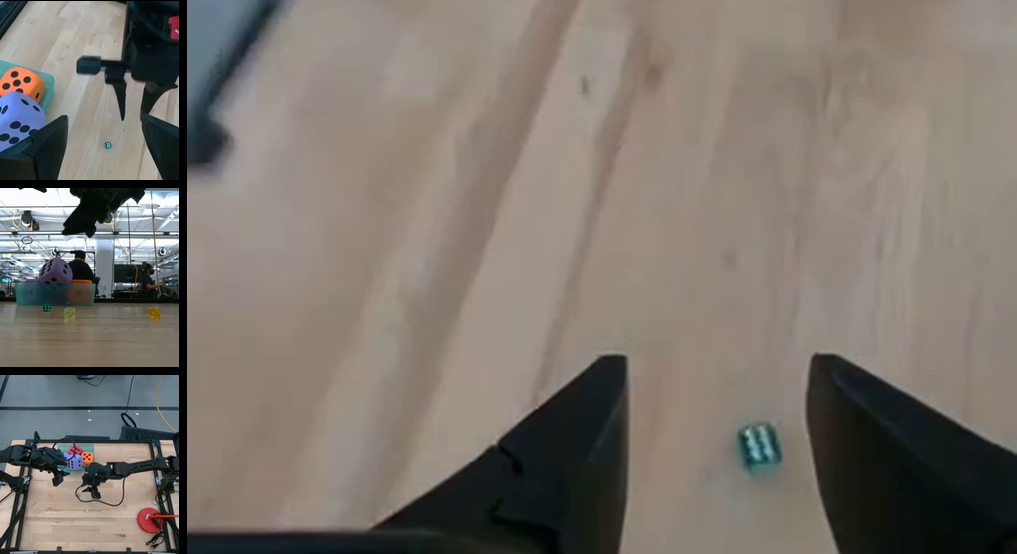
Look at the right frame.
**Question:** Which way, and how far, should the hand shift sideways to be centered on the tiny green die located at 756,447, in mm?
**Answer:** 29 millimetres right.

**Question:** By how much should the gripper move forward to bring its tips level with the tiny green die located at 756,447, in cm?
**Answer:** Approximately 12.5 centimetres.

